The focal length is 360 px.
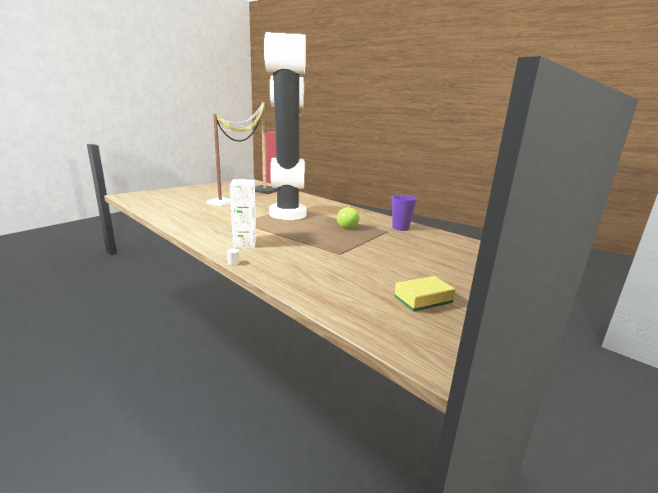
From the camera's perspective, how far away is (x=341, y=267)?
3.040ft

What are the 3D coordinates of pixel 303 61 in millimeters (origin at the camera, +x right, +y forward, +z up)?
(-71, 1028, 526)

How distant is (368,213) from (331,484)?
3.167 ft

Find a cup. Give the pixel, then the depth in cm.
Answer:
(402, 211), 120.9 cm

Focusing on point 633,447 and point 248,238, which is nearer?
point 248,238

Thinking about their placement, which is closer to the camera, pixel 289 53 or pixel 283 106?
pixel 289 53

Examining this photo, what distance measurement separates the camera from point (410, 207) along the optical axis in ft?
3.956

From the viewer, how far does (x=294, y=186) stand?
50.11 inches

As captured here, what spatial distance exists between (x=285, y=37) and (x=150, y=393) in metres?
1.473

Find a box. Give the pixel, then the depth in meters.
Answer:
(243, 213), 0.988 meters

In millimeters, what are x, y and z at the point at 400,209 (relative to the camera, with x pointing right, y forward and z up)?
(238, 1209, 122)

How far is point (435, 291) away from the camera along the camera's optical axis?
2.461 ft

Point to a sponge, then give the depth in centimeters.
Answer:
(424,293), 73.7 centimeters

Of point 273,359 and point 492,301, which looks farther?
point 273,359

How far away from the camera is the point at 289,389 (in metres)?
1.607

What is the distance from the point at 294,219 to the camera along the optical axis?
1.284 metres

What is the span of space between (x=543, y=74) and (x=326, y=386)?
152.3 cm

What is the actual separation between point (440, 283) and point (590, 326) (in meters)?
2.012

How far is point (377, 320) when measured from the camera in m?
0.696

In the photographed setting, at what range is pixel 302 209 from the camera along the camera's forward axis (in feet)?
4.278
